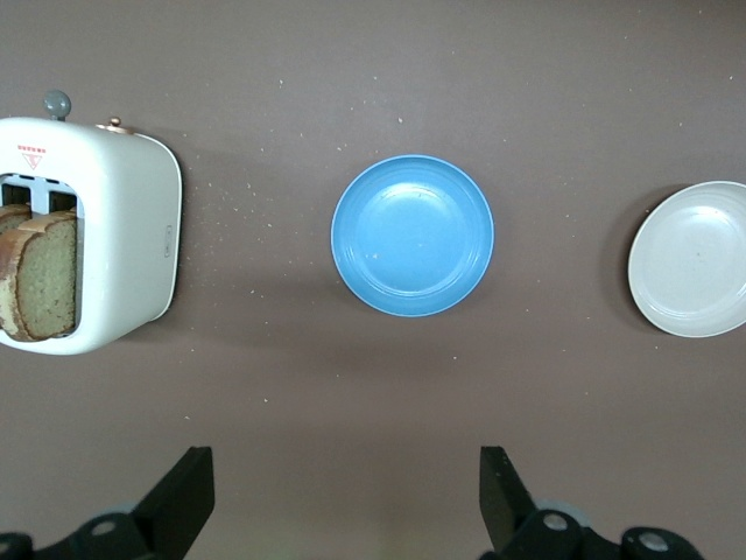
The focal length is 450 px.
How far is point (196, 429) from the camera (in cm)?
63.2
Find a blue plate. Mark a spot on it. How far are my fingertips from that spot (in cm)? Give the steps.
Where the fingertips would meet: at (348, 455), depth ≈ 16.4 cm
Blue plate: at (410, 233), depth ≈ 56.9 cm
Forward = object depth - fingertip depth = 56.9 - 16.4 = 40.5 cm
Right of the fingertips ≈ 5.3 cm
Down from the fingertips ≈ -12.6 cm
Total distance = √(forward² + right² + down²) = √(40.5² + 5.3² + (-12.6)²) = 42.7 cm
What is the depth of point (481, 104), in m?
0.543
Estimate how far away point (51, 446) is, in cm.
63.6
